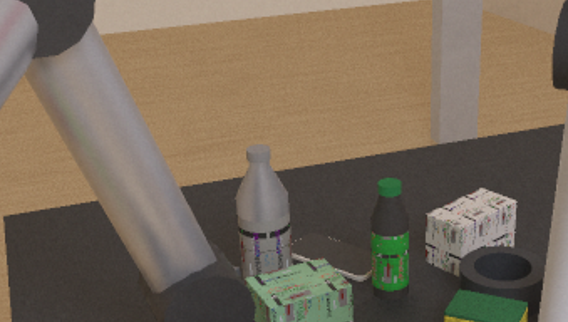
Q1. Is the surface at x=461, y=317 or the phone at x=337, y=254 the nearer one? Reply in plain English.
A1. The surface at x=461, y=317 is nearer the lens.

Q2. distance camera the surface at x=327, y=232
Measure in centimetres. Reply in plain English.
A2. It's roughly 138.8 centimeters from the lens.

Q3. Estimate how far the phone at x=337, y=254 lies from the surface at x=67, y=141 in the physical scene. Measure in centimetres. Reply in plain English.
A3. roughly 55.8 centimeters

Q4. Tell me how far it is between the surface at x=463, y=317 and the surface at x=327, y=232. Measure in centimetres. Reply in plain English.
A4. roughly 35.6 centimeters

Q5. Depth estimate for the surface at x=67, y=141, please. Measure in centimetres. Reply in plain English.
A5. Around 83.9 centimeters.

